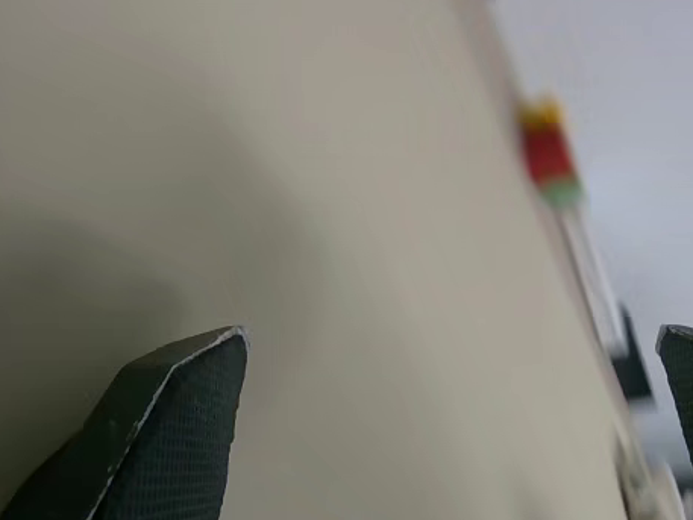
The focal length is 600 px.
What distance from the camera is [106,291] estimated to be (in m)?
0.09

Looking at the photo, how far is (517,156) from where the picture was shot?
0.54 metres

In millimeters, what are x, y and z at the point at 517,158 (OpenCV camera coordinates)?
(156, -92, 537)

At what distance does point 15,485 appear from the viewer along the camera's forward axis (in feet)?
0.24

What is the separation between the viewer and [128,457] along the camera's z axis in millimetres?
62

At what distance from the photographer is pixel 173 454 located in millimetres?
71

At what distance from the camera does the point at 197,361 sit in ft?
0.26

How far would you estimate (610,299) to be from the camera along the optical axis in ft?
2.33

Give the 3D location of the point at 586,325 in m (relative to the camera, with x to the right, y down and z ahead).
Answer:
(0.281, 0.077, 0.676)

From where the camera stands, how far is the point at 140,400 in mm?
68

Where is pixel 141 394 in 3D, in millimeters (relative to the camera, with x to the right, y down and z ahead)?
(-23, 15, 69)

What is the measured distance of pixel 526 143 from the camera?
55.4 cm

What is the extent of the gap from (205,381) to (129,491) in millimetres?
22
